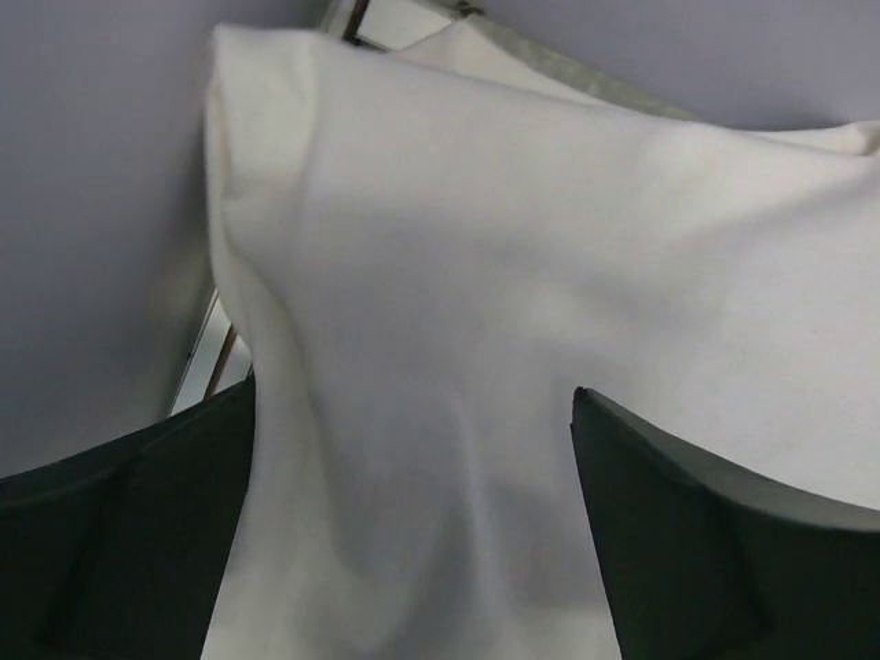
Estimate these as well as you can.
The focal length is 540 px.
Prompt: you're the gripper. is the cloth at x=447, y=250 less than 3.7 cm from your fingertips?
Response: No.

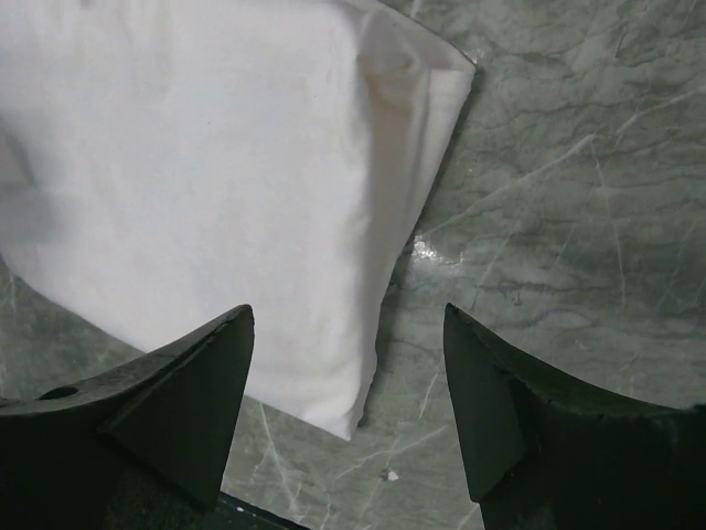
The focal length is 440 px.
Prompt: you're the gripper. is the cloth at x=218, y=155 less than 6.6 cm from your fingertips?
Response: No.

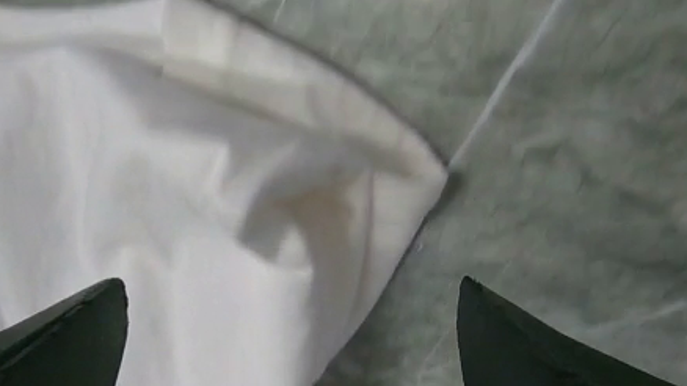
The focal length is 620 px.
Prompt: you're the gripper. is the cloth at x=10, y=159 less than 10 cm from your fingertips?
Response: No.

